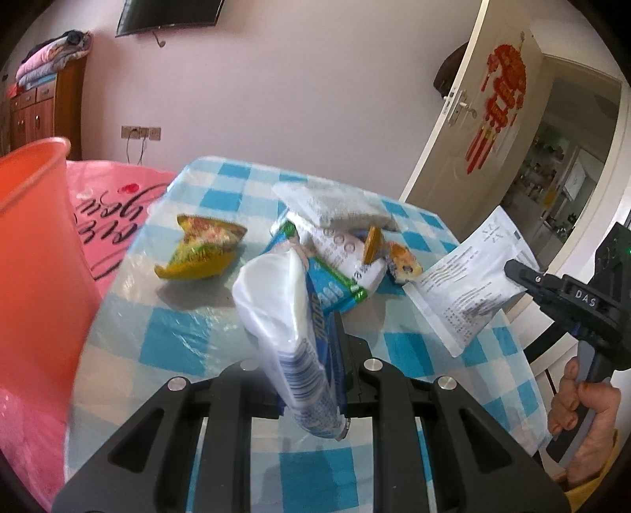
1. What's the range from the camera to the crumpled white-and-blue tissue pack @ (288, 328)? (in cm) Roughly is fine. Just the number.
6
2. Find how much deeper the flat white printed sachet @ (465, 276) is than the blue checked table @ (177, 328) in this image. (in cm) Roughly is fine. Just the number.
4
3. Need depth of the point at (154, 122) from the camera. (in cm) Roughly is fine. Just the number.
113
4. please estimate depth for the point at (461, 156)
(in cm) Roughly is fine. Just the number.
106
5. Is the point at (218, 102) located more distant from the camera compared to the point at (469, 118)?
Yes.
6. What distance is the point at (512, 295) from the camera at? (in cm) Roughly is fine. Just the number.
16
